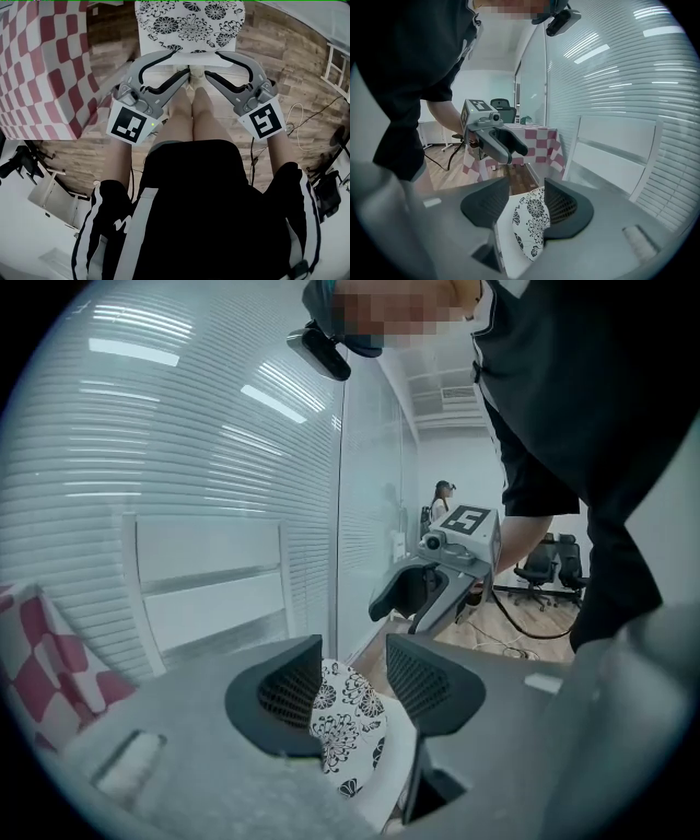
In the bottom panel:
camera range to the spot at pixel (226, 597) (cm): 29.3
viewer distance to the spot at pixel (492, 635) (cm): 106.7
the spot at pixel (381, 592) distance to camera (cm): 19.6
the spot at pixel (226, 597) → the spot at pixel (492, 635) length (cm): 176.4
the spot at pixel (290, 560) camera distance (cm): 54.3
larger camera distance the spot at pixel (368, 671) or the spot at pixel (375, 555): spot at pixel (375, 555)
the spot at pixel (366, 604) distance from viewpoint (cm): 107.8
